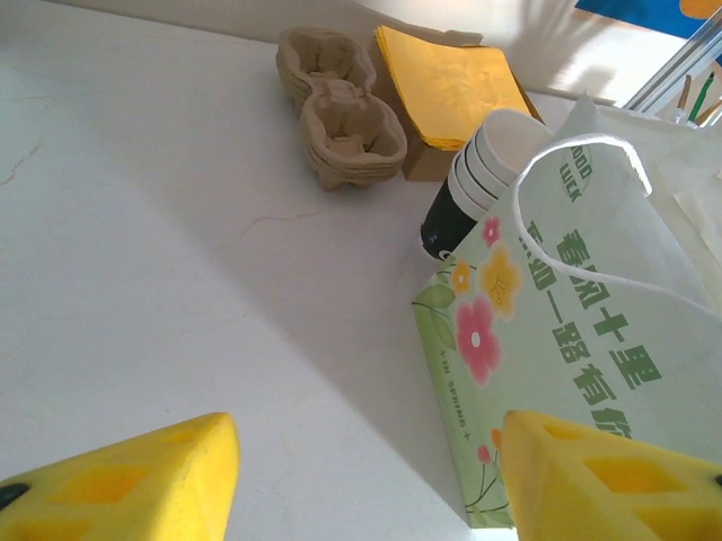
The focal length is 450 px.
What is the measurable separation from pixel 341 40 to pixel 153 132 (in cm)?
24.4

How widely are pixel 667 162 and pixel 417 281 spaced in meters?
0.253

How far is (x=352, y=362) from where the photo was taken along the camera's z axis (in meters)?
0.401

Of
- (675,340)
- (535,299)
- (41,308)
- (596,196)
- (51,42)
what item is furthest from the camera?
(51,42)

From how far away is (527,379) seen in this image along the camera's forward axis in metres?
0.290

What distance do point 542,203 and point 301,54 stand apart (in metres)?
0.376

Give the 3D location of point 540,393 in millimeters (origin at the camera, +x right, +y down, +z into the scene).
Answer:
(113, 78, 277)

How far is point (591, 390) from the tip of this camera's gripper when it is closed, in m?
0.193

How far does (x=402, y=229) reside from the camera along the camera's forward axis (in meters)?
0.501

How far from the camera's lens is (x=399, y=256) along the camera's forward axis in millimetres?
479

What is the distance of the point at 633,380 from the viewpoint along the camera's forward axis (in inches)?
8.41

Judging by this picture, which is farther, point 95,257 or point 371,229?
point 371,229

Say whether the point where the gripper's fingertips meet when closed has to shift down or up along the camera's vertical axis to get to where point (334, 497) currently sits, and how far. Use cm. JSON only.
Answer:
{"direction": "down", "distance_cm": 14.1}

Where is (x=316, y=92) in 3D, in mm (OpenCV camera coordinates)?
(-48, -188, 469)

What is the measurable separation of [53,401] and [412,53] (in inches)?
21.41

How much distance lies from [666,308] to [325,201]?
1.151ft

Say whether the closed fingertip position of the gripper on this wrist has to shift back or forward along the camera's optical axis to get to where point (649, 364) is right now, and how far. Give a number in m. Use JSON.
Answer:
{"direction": "forward", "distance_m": 0.112}

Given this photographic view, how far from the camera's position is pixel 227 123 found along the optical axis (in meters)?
0.498

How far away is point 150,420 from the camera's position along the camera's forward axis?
1.072 ft

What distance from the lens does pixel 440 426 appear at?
0.397 m

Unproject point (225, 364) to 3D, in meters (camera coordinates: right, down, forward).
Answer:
(-0.113, 0.078, 0.365)

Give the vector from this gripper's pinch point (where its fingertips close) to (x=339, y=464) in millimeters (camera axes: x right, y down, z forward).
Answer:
(-20, 121, 259)

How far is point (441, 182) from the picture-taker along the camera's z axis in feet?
1.840

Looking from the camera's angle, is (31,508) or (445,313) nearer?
(31,508)

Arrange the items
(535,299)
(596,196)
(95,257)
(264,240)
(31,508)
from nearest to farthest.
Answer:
(31,508) < (596,196) < (535,299) < (95,257) < (264,240)
